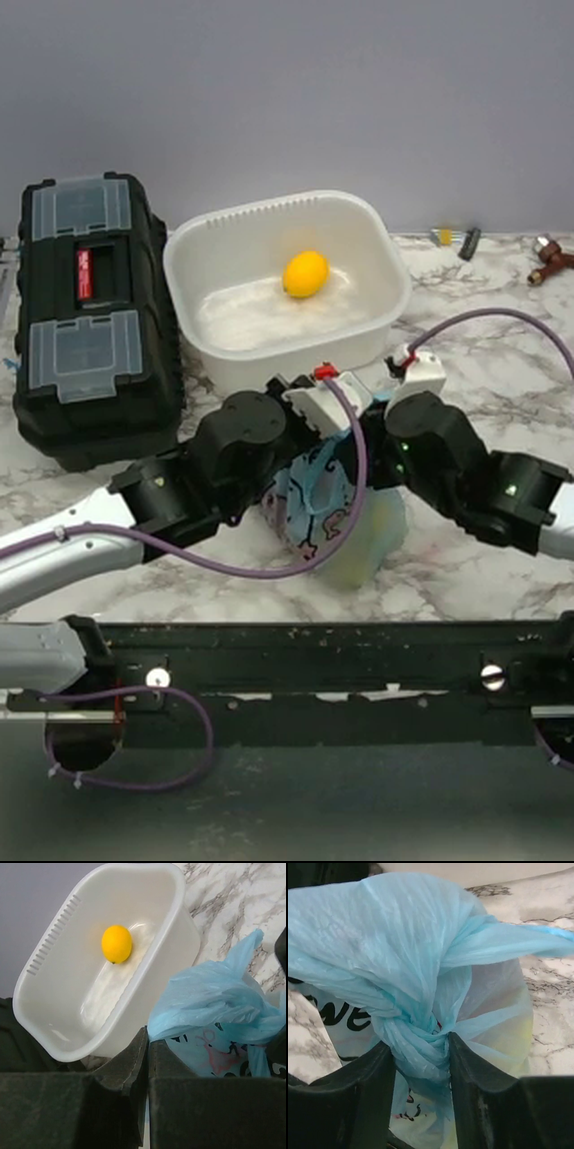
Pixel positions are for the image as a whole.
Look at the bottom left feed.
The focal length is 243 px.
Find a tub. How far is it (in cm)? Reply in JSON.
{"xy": [60, 1000], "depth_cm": 52.1}
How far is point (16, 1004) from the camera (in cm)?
44.6
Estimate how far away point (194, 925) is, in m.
0.428
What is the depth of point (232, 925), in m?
0.450
